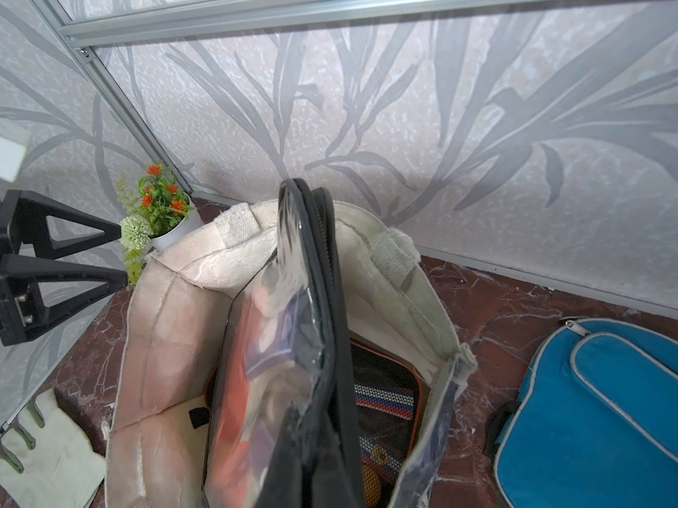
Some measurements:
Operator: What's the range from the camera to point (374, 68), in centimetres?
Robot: 37.6 centimetres
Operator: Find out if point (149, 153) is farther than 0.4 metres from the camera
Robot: yes
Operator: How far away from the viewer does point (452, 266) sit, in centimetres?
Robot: 54.4 centimetres
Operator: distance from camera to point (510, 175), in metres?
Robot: 0.423 metres
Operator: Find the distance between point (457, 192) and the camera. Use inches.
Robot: 18.7 inches
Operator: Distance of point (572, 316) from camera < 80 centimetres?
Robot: yes
